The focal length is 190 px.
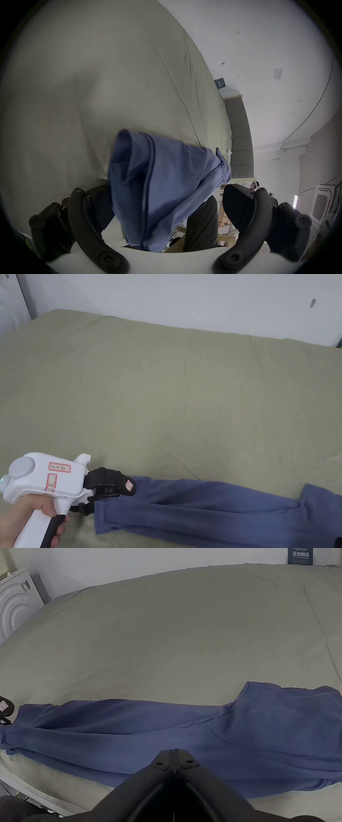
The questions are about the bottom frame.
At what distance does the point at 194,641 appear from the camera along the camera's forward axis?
456 mm

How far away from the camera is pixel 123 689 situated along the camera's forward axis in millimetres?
397

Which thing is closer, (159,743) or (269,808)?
(269,808)

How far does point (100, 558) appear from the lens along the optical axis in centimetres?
106.5

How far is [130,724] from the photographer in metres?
0.313

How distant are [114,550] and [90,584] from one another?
0.329 m

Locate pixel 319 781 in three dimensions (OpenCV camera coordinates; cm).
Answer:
(19.7, 13.4, 19.0)

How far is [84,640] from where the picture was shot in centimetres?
58.4

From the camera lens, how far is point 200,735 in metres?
0.273

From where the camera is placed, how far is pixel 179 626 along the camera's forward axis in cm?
51.8

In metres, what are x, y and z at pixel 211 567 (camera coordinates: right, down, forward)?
(0.218, -0.625, 0.894)

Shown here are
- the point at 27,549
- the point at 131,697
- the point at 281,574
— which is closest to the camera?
the point at 131,697

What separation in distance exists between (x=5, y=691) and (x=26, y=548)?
1.358 metres

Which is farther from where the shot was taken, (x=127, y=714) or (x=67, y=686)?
(x=67, y=686)

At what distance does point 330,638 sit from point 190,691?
0.371 meters

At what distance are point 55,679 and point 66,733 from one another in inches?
9.26

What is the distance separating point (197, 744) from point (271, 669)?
21.6 cm

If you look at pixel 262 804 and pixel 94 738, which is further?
pixel 94 738

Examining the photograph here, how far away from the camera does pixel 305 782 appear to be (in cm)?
19.5

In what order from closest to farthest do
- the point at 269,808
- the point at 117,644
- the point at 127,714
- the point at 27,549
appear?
the point at 269,808 < the point at 127,714 < the point at 117,644 < the point at 27,549

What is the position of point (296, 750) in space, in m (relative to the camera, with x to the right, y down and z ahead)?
(0.165, 0.090, 0.215)

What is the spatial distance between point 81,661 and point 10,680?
12.59 inches

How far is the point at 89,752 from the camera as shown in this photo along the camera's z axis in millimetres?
282
